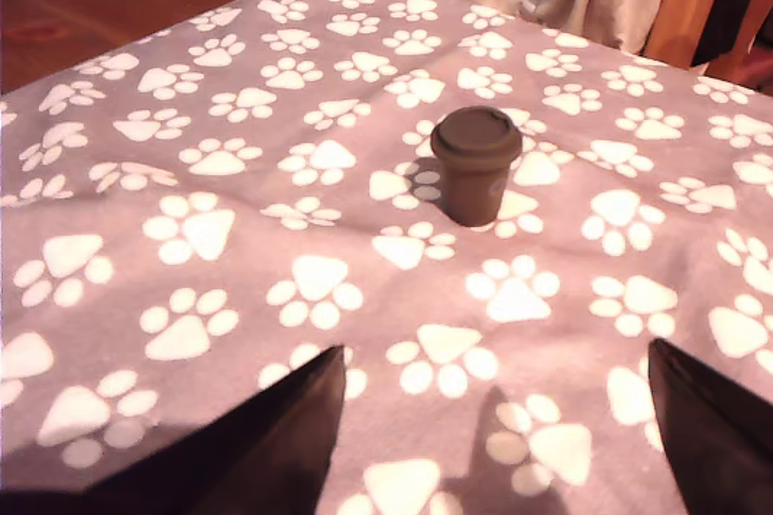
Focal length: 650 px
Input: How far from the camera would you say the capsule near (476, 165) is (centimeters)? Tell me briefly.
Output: The capsule near (476, 165) has a depth from the camera of 23.9 cm.
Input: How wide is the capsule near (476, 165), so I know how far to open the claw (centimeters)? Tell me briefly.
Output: From the image, the width of the capsule near (476, 165) is estimated at 3.1 cm.
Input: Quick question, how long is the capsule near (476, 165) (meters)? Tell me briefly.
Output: Tip to tip, the capsule near (476, 165) measures about 0.047 m.
